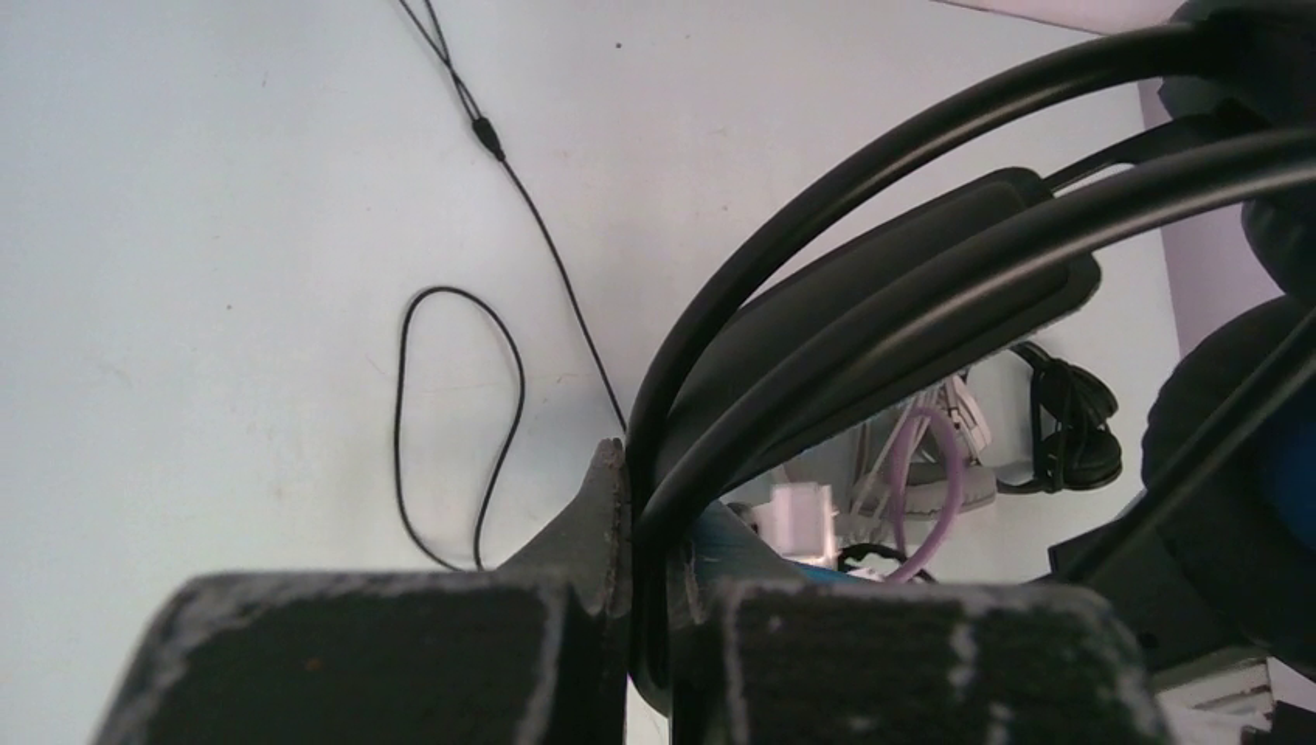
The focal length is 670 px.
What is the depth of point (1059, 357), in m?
0.66
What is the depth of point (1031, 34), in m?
0.76
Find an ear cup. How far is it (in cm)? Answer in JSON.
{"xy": [1245, 562], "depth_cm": 15.5}
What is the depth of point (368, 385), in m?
0.47
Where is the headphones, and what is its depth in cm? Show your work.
Location: (1076, 453)
Edge pixels: (1059, 359), (1059, 491)
Size in the image = 491 − 359 = 132 px
True size ≈ 12.9 cm
Distance = focal length × true size / size in the image = 670 × 12.9 / 132 = 65.5 cm
